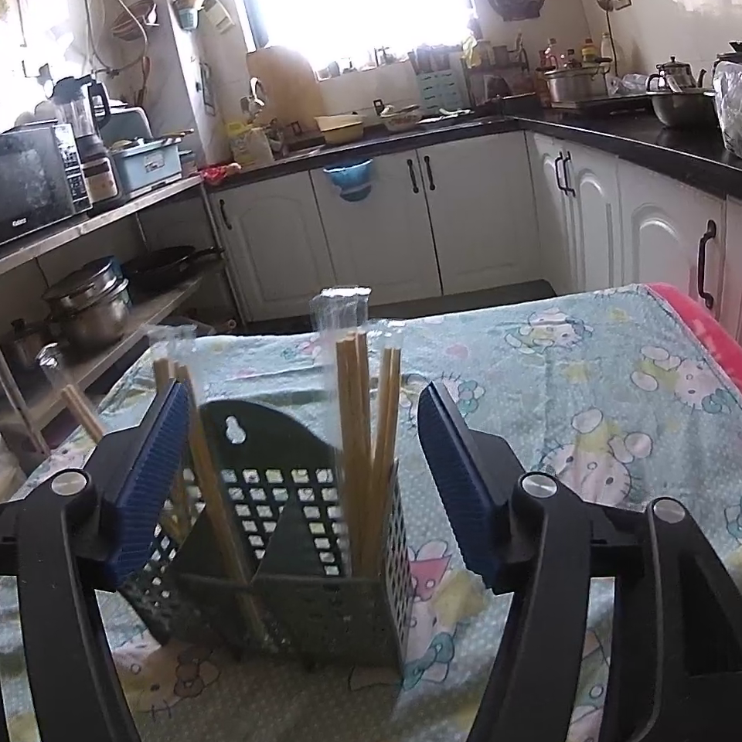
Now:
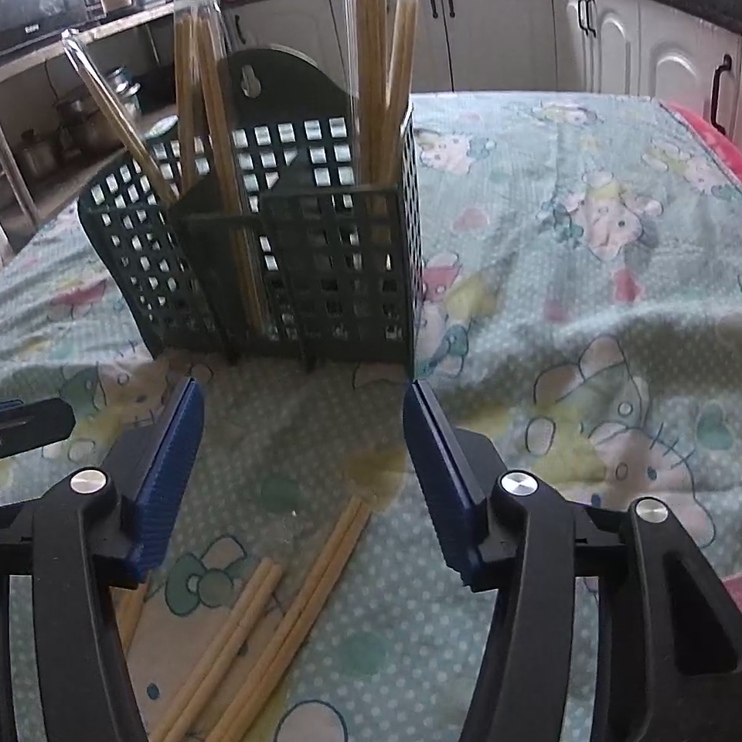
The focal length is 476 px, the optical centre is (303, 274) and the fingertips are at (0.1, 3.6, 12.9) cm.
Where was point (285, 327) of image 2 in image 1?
[284, 646]
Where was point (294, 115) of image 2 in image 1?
[281, 464]
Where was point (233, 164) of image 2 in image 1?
[225, 511]
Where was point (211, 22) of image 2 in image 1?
[190, 364]
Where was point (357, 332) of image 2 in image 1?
[350, 647]
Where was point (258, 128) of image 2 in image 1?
[247, 471]
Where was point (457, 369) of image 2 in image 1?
[442, 675]
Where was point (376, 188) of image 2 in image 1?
[362, 580]
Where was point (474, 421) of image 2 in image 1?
[456, 715]
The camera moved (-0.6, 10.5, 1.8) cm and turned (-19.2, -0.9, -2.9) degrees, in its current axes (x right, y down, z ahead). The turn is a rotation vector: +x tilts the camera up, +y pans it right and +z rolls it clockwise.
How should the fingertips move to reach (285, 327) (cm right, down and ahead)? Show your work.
In image 1: (284, 646)
Lens distortion: too large to triangulate
Depth by eye ≈ 25.9 cm
Right of the camera = (x − centre x) × depth ÷ focal length = (285 − 303) × 25.9 ÷ 476 = -1.0 cm
Down from the camera = (y − centre y) × depth ÷ focal length = (327 − 274) × 25.9 ÷ 476 = 2.9 cm
Offset = (right, down, depth) − fingertips = (-1.0, 2.9, 25.9) − (0.1, 3.6, 12.9) = (-1.1, -0.7, 13.0) cm
Between the fingers? no
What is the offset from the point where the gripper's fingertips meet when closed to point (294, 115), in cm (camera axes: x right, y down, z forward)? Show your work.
In image 1: (281, 464)
Lens distortion: too large to triangulate
Depth by eye ≈ 25.4 cm
Right of the camera ≈ -0.5 cm
Down from the camera ≈ -8.8 cm
Offset = (right, down, depth) − fingertips = (-0.5, -8.8, 25.4) − (0.1, 3.6, 12.9) = (-0.6, -12.4, 12.5) cm
Between the fingers? no
